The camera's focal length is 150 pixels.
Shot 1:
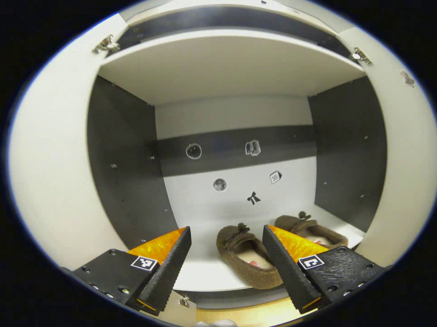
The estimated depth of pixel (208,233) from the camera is 40.1 centimeters.
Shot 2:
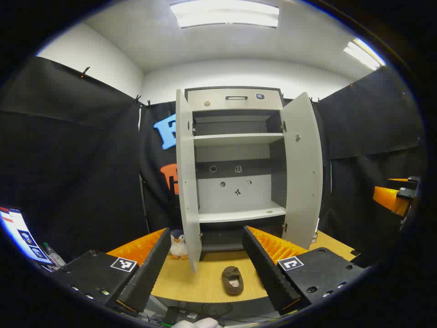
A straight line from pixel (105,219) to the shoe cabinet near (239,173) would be 104.8 centimeters long.
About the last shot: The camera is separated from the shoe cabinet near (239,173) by 97.9 centimeters.
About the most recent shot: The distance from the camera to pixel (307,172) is 51.2 centimeters.
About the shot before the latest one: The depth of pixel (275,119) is 41.2 centimeters.
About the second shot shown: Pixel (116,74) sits 108.6 centimeters from the camera.
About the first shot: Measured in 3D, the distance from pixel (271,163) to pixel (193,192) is 25.9 centimeters.
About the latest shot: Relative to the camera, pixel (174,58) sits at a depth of 158.1 centimeters.
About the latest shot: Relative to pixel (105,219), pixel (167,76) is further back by 96.0 centimeters.
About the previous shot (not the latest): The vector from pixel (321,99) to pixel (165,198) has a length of 59.1 centimeters.
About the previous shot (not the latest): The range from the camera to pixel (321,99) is 32.7 centimeters.
